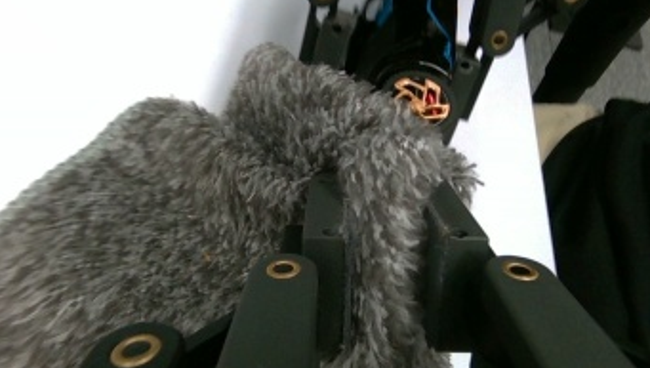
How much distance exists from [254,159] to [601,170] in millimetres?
275

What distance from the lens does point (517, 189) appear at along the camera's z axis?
186mm

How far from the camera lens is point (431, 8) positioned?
10.6cm

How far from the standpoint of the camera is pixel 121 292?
95 mm

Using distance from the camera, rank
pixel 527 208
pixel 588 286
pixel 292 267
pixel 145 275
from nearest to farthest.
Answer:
pixel 292 267 < pixel 145 275 < pixel 527 208 < pixel 588 286

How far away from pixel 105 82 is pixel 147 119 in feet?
0.281

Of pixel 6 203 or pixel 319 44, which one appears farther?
pixel 6 203

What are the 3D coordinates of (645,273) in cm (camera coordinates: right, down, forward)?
(18.7, 5.2, 23.3)

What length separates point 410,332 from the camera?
79mm

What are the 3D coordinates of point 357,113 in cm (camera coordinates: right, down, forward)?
(0.7, -1.6, 9.1)

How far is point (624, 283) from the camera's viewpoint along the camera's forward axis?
237mm

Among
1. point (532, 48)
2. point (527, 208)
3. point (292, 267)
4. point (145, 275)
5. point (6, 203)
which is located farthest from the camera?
point (532, 48)

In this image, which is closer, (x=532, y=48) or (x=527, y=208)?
(x=527, y=208)

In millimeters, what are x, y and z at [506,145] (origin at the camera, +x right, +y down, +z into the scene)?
(87, -18, 195)

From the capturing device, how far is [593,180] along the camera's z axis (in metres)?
0.279

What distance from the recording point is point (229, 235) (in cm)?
10.2

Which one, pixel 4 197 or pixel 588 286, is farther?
pixel 588 286

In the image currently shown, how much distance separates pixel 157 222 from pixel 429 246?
0.211 feet

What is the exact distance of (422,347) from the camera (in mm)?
80

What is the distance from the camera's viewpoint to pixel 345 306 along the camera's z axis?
8.0 cm

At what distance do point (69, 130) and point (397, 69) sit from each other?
0.143 meters

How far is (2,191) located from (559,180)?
0.328m

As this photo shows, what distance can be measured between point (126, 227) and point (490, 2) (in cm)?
11.4
